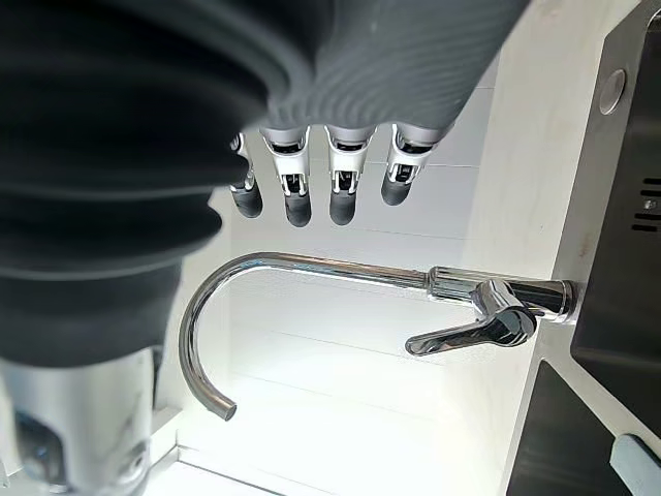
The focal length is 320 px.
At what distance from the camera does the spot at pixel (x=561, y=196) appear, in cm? 41.2
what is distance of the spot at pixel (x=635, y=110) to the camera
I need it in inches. 10.8
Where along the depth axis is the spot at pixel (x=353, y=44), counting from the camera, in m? 0.063
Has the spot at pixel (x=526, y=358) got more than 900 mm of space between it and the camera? no
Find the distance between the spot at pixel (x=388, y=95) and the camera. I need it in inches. 3.1
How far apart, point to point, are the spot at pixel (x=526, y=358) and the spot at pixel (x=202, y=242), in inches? 20.2
